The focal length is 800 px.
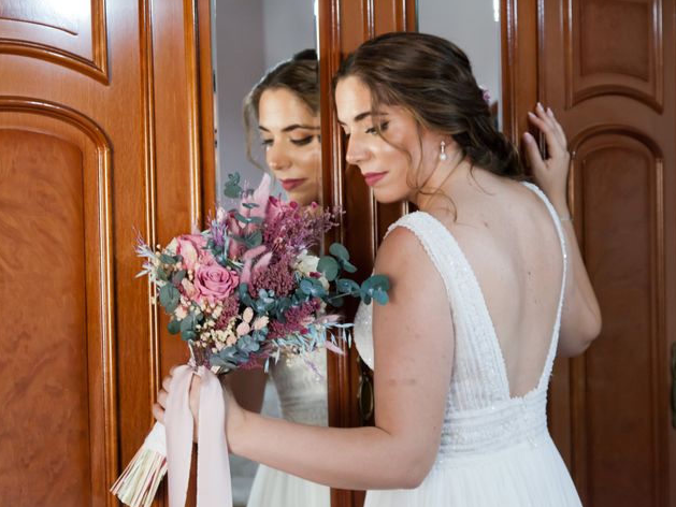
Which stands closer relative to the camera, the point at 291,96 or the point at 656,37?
the point at 291,96

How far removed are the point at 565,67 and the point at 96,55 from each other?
1.17 metres

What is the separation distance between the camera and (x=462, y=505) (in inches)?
57.3

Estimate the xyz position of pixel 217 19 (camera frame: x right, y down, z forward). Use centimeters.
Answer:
(-25, -49, 169)

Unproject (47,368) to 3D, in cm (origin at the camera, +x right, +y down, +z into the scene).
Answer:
(-58, 23, 159)

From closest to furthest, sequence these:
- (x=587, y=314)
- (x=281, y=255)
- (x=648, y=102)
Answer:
1. (x=281, y=255)
2. (x=587, y=314)
3. (x=648, y=102)

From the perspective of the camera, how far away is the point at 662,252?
2221mm

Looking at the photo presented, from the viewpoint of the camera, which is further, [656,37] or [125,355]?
[656,37]

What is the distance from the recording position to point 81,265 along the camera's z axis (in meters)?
1.62

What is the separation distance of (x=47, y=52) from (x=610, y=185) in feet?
4.75

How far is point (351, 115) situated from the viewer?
5.30 ft

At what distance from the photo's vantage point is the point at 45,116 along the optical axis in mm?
1594

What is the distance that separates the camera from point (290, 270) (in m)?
1.48

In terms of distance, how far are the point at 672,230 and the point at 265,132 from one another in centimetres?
122

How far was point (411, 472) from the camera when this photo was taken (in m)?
1.32

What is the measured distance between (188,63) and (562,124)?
0.98 m

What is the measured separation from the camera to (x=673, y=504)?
227 cm

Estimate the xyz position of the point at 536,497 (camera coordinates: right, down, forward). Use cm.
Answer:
(37, 46, 149)

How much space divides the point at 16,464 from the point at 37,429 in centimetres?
8

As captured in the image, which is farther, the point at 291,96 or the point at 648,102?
the point at 648,102

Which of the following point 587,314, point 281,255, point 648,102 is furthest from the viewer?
point 648,102

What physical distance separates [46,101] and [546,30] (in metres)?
1.23

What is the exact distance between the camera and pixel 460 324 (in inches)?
52.9
